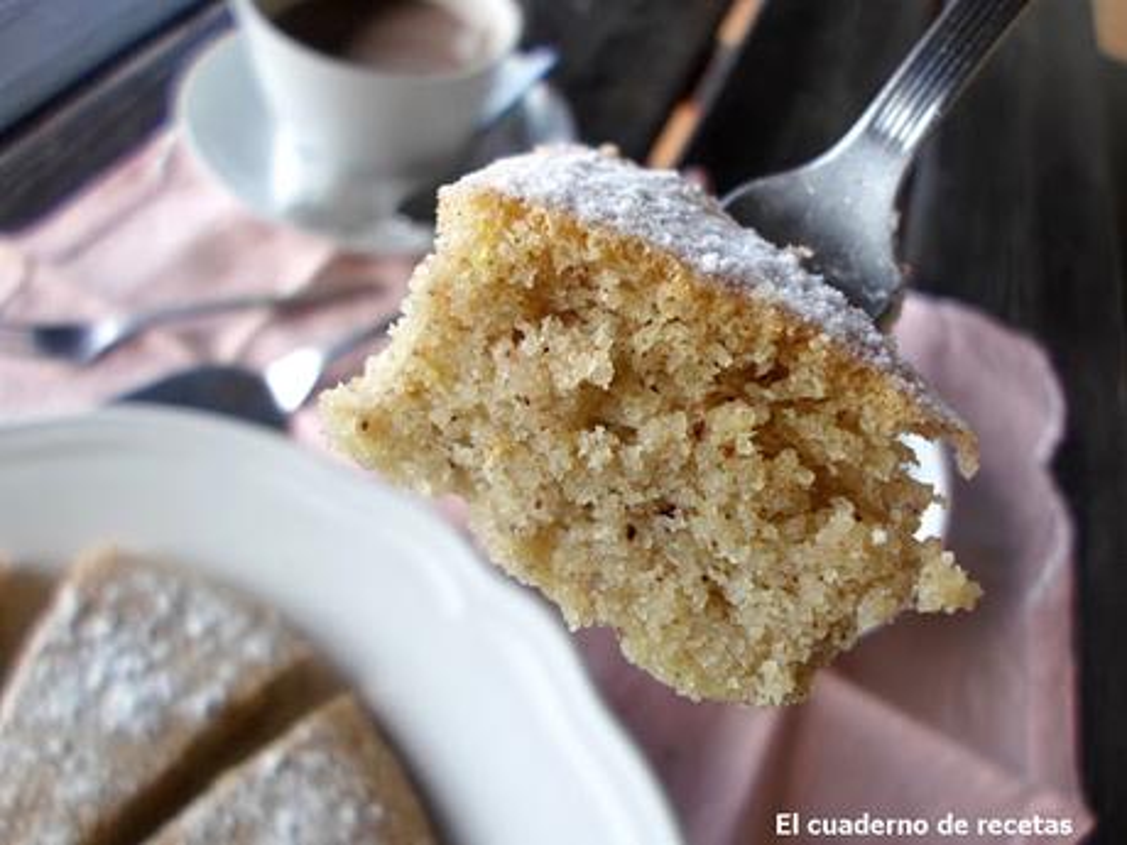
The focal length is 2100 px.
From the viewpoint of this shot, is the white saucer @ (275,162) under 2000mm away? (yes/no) Yes.
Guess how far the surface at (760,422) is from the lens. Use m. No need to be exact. 0.41m.
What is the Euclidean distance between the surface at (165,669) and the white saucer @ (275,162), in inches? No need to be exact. 9in.
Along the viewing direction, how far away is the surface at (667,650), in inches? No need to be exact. 17in.
